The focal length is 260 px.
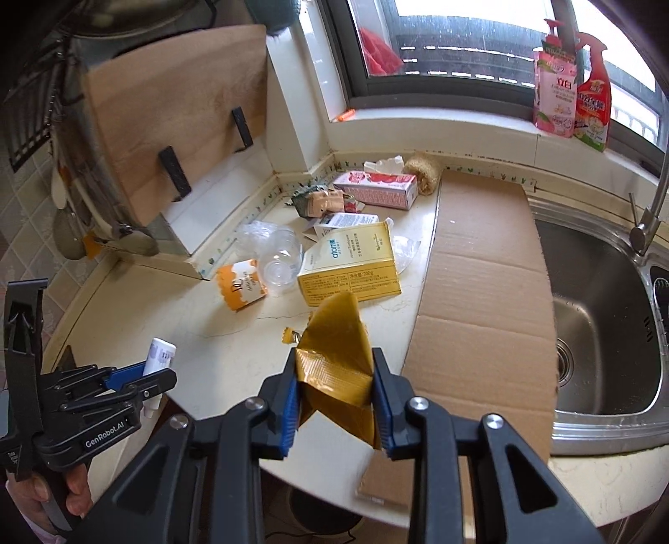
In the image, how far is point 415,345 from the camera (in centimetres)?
22.5

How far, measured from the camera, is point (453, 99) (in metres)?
0.386

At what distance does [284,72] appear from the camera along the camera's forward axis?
31.8 centimetres

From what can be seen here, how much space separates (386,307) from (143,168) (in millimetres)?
324

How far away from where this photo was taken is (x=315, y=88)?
391mm

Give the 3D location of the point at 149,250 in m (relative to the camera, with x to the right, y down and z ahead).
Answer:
(-0.345, -0.069, 0.382)

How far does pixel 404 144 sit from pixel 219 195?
13.96 inches

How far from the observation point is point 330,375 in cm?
10.2

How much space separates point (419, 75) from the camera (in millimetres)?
399

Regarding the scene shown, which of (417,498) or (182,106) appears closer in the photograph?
(417,498)

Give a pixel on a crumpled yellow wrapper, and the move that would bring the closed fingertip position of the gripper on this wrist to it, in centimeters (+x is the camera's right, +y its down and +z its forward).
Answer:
(335, 356), offset (-0.1, -0.7, -2.2)

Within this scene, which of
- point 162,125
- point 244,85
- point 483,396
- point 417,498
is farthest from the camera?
point 244,85

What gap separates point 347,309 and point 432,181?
0.343m

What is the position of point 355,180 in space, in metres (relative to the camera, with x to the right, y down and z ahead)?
(0.033, -0.171, 0.387)

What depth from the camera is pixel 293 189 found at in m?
0.487

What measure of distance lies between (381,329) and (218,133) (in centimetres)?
34.8

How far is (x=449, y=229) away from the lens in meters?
0.310

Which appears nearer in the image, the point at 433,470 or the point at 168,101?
the point at 433,470
